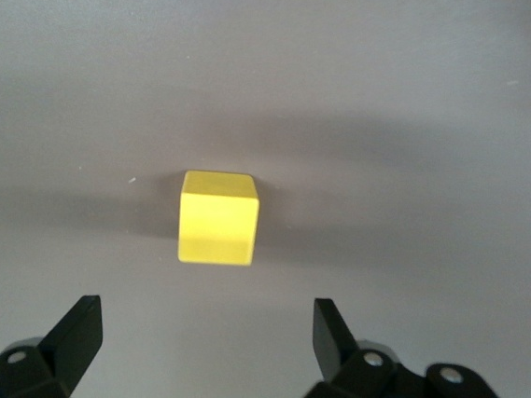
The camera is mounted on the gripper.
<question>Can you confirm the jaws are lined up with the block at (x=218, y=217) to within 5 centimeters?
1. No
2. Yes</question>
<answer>2. Yes</answer>
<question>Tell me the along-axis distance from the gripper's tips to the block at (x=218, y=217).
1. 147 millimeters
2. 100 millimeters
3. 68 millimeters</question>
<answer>3. 68 millimeters</answer>
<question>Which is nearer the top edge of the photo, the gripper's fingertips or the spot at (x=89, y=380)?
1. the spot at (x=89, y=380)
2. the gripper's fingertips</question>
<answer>2. the gripper's fingertips</answer>
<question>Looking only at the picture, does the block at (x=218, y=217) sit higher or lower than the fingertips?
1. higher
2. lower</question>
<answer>1. higher</answer>
